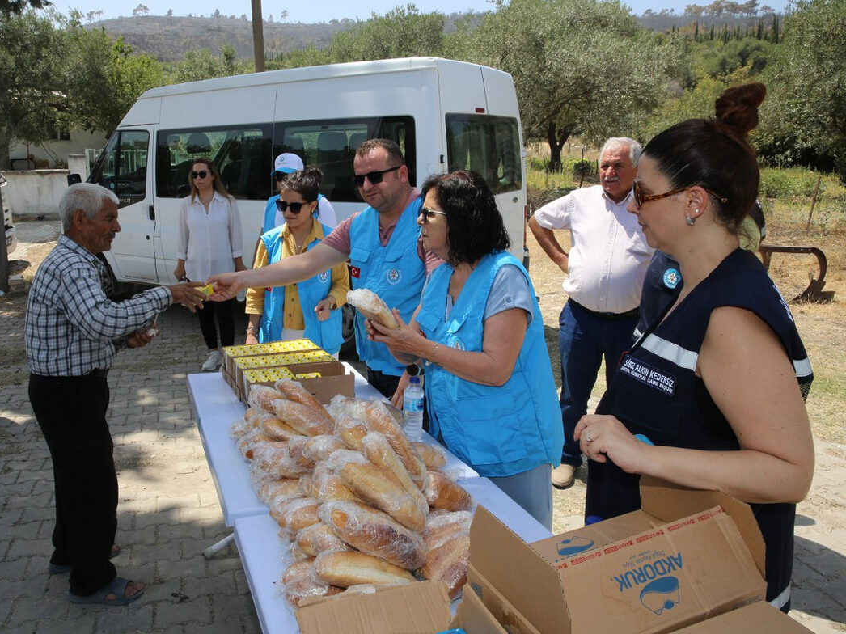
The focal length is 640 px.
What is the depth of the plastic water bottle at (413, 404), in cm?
264.7
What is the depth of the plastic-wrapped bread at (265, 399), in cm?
261.7
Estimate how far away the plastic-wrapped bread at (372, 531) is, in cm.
170.0
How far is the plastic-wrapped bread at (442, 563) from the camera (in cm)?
172.8
